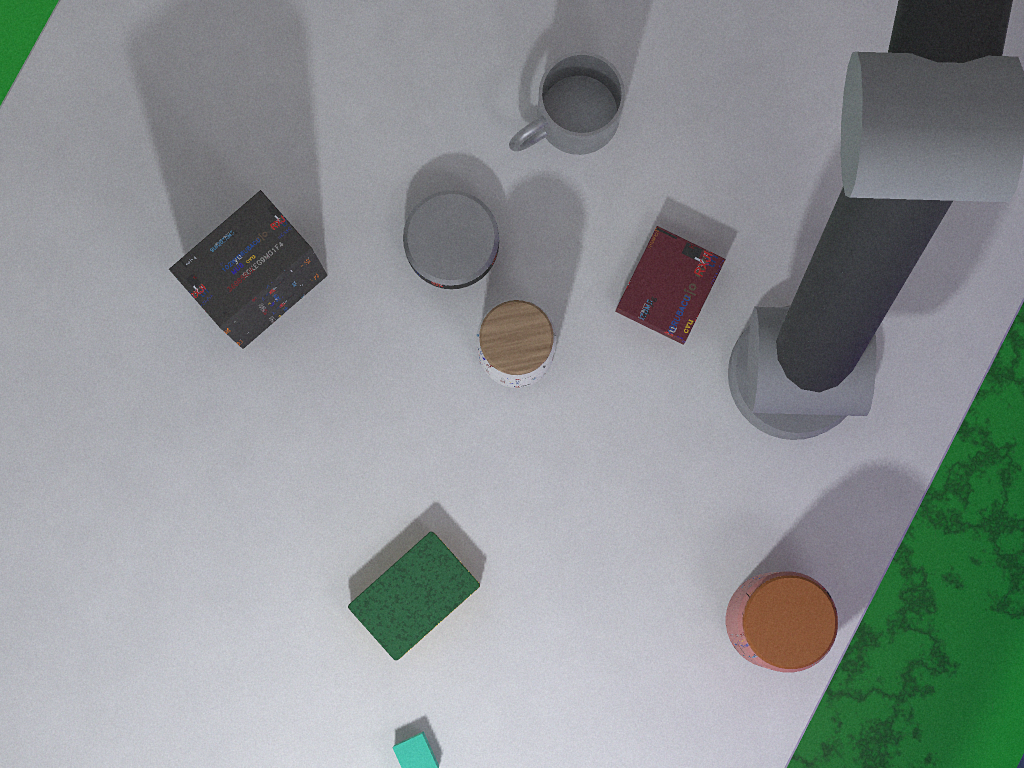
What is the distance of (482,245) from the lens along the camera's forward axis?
2.008m

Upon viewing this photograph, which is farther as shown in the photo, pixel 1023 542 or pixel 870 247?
pixel 1023 542

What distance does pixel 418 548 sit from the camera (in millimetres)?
1979

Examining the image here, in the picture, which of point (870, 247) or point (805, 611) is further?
point (805, 611)

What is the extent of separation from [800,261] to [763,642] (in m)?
0.366

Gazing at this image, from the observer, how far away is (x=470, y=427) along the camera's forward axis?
2.028m

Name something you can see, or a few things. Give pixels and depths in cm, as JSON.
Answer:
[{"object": "mug", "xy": [576, 105], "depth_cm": 205.1}, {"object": "jar", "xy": [782, 621], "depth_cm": 188.0}]

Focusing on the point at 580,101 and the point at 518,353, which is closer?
the point at 518,353

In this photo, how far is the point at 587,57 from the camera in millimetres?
1982

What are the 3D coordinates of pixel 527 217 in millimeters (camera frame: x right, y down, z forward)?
(14, -150, 2045)

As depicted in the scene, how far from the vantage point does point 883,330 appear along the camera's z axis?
6.681ft

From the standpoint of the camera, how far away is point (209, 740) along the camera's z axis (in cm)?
200.2

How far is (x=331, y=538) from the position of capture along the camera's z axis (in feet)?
6.623

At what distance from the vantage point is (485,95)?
2.056 meters

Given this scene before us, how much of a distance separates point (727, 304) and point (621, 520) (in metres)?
0.216

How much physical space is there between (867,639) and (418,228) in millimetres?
1021

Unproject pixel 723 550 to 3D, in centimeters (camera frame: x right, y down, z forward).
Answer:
(18.8, 14.8, 201.8)

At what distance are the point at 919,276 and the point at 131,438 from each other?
71.9cm
